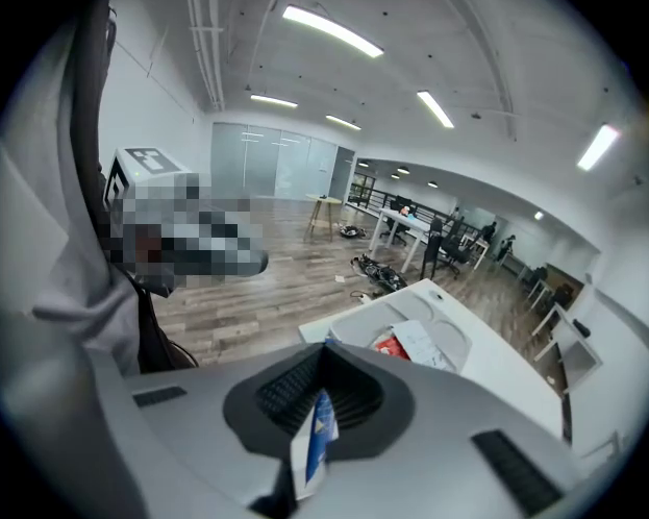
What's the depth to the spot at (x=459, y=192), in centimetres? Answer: 364.6
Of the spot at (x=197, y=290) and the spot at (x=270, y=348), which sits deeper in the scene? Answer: spot at (x=197, y=290)
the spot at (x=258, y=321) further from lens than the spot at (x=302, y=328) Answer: yes
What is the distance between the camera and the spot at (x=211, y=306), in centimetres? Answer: 110.2
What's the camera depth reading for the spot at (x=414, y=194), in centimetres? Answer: 485.4
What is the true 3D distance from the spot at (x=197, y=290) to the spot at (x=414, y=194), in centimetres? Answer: 619.6
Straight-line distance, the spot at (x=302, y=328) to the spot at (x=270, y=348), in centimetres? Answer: 85.6
